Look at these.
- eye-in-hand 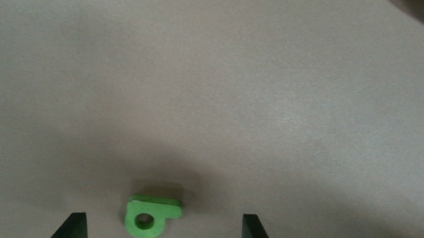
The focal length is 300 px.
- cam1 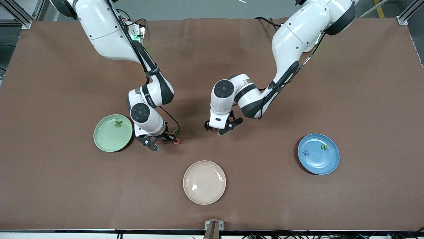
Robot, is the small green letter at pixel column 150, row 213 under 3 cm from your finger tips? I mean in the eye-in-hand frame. Yes.
